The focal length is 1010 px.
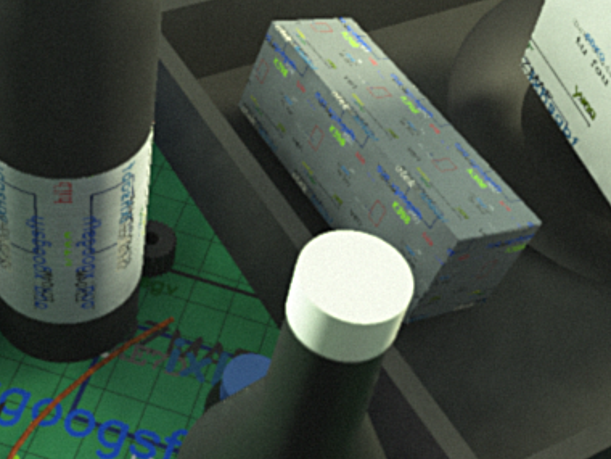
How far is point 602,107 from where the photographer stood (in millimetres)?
660

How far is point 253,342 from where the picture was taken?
609 mm

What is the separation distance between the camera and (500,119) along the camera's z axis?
29.20 inches

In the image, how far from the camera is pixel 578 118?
2.288 ft

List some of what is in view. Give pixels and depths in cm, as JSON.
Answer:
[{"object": "box", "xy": [385, 161], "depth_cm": 60.8}]

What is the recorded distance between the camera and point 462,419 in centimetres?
59.7
